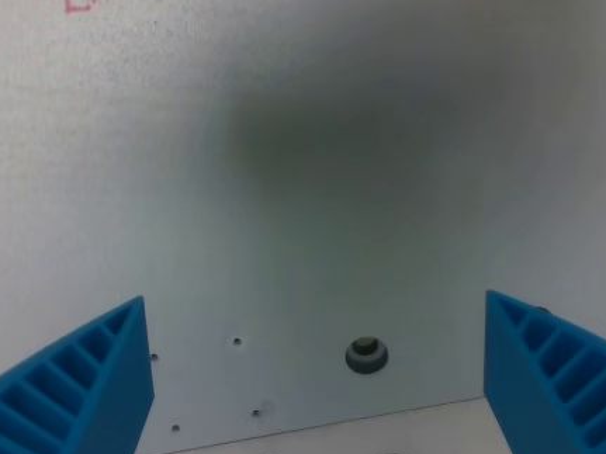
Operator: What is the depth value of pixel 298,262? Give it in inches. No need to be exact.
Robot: roughly 14 inches
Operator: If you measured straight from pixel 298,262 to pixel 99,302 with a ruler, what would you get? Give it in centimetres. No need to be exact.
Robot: roughly 9 centimetres
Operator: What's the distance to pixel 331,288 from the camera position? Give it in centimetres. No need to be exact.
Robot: roughly 35 centimetres
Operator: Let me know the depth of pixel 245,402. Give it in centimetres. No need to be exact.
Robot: roughly 37 centimetres
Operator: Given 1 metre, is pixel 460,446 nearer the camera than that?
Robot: yes
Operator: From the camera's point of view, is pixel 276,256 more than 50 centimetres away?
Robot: no
